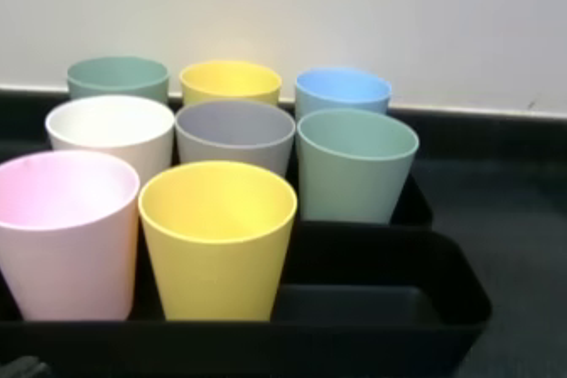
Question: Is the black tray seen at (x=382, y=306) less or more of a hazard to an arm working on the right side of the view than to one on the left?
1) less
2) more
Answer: 2)

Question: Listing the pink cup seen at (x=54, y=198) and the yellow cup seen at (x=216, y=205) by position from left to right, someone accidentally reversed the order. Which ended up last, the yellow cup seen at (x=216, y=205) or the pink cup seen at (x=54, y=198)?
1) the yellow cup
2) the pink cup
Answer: 2)

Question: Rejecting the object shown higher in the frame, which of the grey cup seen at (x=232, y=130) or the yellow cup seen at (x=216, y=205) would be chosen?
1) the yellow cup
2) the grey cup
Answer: 1)

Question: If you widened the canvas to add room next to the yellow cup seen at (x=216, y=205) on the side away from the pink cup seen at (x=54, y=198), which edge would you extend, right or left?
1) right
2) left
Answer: 1)

